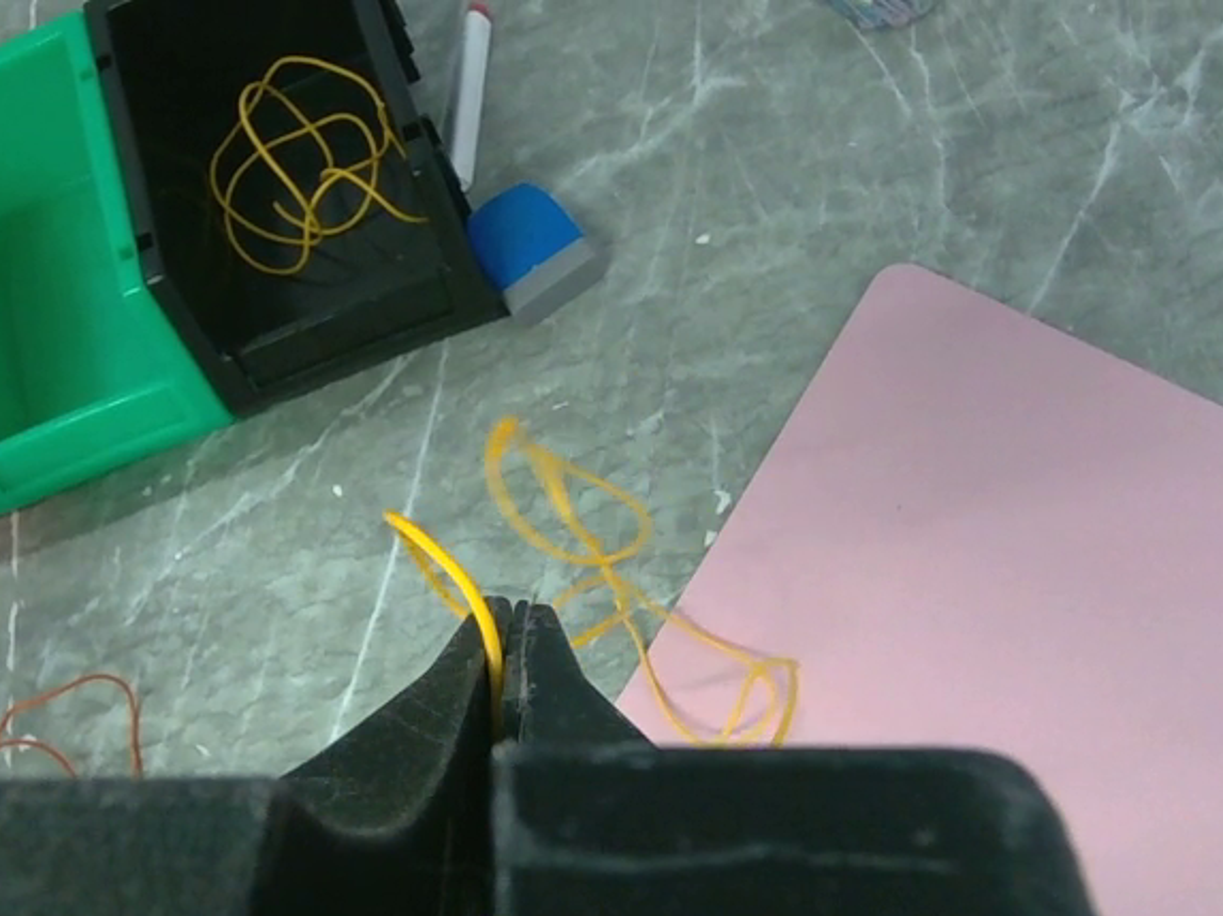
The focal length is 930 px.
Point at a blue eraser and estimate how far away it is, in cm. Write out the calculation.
Position in the image: (538, 255)
Opposite edges: (498, 194), (568, 299)
Apparent size = √((568 - 498)² + (299 - 194)²) = 126 px
Real size ≈ 5.5 cm
Distance from the camera = focal length · real size / apparent size = 930 · 5.5 / 126 = 40.6 cm
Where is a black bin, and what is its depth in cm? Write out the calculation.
Position in the image: (393, 289)
Opposite edges: (133, 220), (423, 118)
Apparent size = √((423 - 133)² + (220 - 118)²) = 307 px
Real size ≈ 12.0 cm
Distance from the camera = focal length · real size / apparent size = 930 · 12.0 / 307 = 36.4 cm
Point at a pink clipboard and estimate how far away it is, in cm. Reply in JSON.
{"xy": [1078, 581], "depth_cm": 33.9}
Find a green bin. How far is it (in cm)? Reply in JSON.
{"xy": [35, 378], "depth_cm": 44.5}
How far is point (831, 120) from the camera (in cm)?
40.0
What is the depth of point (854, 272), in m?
0.383
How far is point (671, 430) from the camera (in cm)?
38.3
